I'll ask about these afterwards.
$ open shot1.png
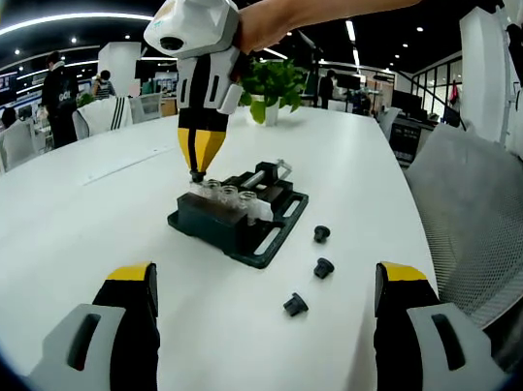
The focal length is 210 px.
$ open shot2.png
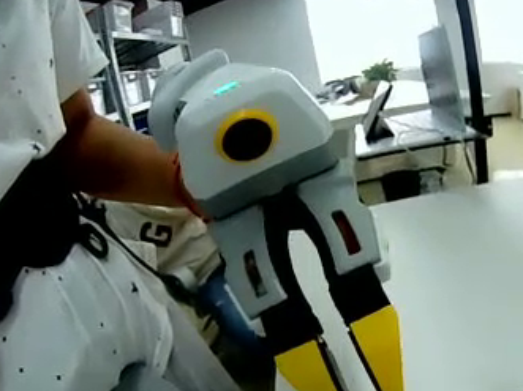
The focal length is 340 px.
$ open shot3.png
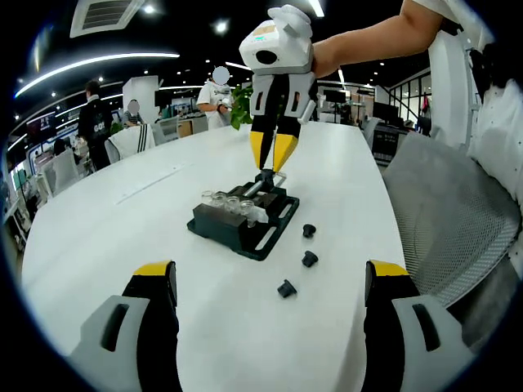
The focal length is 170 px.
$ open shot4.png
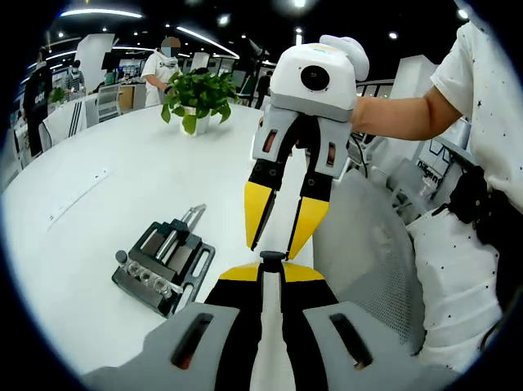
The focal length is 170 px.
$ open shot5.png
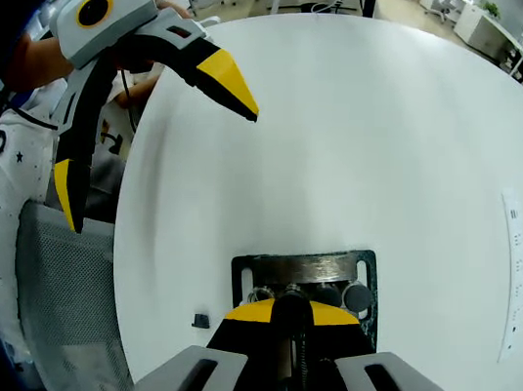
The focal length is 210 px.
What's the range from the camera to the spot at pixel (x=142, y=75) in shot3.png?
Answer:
about 357.4cm
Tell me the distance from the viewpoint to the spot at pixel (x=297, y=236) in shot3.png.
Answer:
about 23.3cm
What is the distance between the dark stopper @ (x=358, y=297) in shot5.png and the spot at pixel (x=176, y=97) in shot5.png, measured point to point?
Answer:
about 35.2cm
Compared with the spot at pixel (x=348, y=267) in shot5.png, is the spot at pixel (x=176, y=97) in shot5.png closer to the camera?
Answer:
no
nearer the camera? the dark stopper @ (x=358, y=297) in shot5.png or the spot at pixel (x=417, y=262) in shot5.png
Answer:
the dark stopper @ (x=358, y=297) in shot5.png
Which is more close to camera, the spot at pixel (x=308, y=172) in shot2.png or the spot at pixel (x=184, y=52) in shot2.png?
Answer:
the spot at pixel (x=308, y=172) in shot2.png
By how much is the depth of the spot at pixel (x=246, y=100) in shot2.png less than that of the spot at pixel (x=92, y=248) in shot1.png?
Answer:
4.1cm
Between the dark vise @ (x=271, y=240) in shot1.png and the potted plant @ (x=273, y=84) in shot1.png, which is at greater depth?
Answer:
the potted plant
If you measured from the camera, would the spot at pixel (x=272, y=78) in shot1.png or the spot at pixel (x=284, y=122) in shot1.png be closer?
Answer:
the spot at pixel (x=272, y=78) in shot1.png
